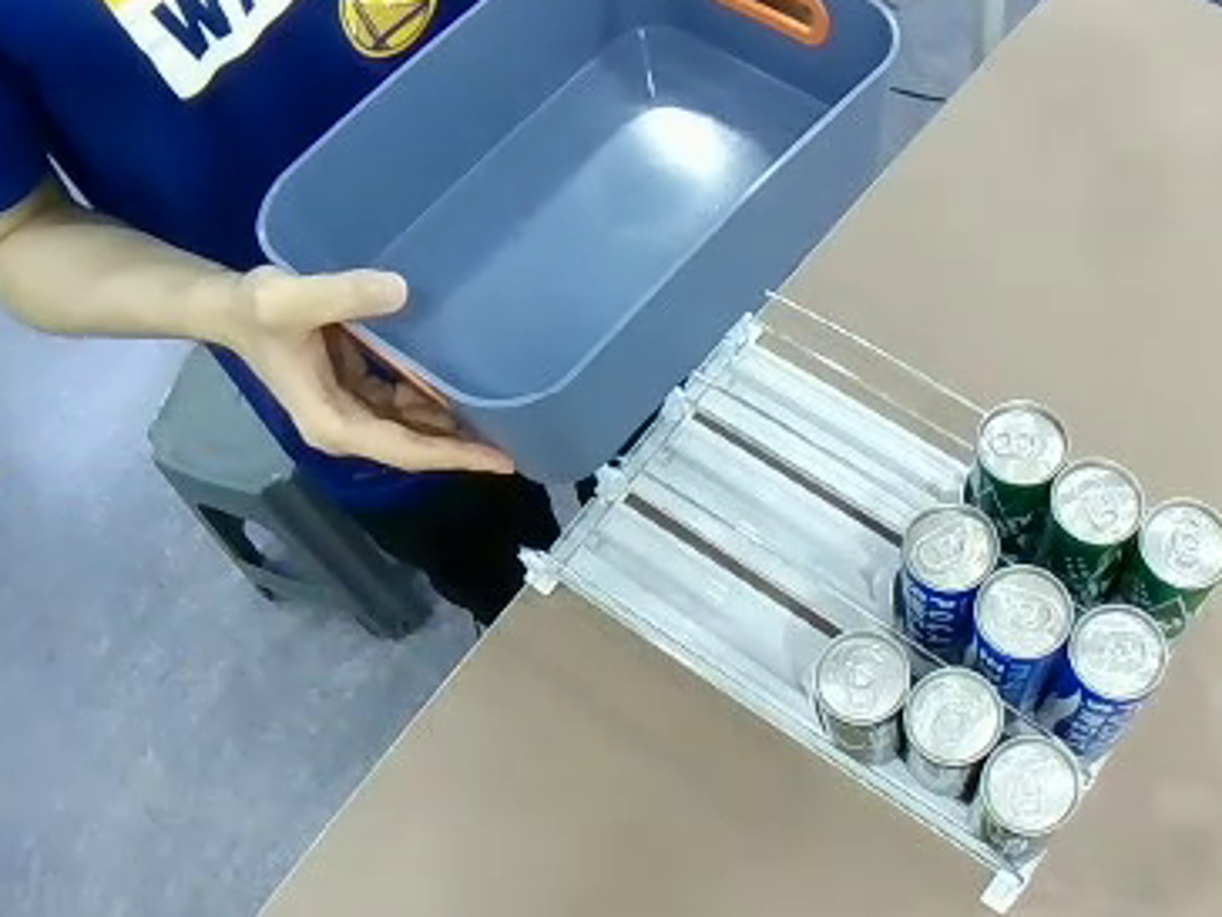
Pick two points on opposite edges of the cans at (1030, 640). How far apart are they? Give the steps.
Physical span ≈ 4.9 cm
Opposite edges: (971, 643), (1064, 639)
Span in the image = √((1064 - 971)² + (643 - 639)²) = 93 px
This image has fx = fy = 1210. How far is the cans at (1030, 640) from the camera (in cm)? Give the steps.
Depth = focal length · physical span / span in the image = 1210 · 4.9 / 93 = 63.8 cm
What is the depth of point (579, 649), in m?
0.788
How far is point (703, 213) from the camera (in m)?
0.609
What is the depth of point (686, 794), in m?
0.749
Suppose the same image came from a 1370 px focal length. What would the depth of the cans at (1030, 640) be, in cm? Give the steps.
Depth = focal length · physical span / span in the image = 1370 · 4.9 / 93 = 72.2 cm
